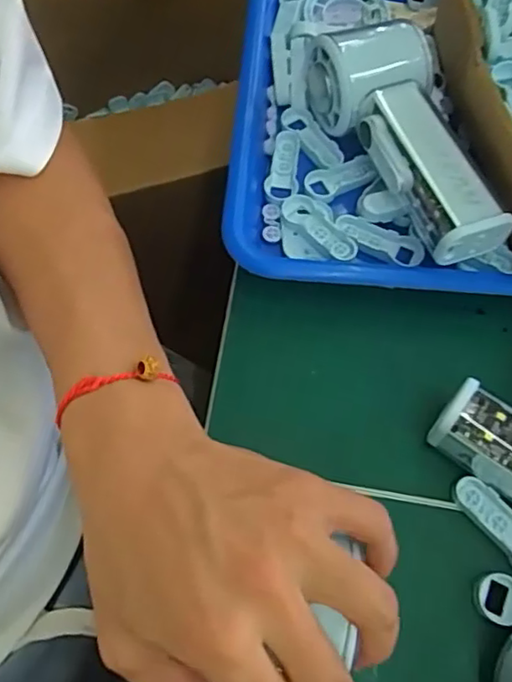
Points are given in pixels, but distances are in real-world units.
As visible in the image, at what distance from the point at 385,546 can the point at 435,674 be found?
3.25 inches

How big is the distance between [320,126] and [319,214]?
6.6cm

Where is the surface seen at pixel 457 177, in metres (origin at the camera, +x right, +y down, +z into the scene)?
(0.101, -0.083, 0.298)

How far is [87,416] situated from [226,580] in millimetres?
79

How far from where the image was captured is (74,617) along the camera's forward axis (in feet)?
1.046

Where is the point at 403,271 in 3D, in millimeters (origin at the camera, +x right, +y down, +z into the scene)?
(75, -36, 306)

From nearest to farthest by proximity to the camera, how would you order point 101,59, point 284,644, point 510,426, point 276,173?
point 284,644 < point 510,426 < point 276,173 < point 101,59

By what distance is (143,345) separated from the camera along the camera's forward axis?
0.256 m

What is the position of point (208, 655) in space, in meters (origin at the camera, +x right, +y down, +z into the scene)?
(-0.015, 0.094, 0.192)

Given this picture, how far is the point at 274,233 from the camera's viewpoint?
1.109 feet

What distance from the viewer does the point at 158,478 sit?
0.712ft

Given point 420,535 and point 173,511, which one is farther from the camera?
point 420,535

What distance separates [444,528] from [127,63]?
2.544 ft

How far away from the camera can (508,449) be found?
264 millimetres

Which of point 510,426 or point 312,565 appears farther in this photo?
point 510,426

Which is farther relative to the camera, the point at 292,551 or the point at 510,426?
the point at 510,426

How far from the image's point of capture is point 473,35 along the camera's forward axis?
1.001ft

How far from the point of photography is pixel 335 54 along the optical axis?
0.320 m

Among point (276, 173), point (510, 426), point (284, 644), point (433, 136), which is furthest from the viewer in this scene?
point (276, 173)

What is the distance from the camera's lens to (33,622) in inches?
12.52

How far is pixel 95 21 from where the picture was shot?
0.758 meters

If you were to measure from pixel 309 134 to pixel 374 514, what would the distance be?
0.761 ft
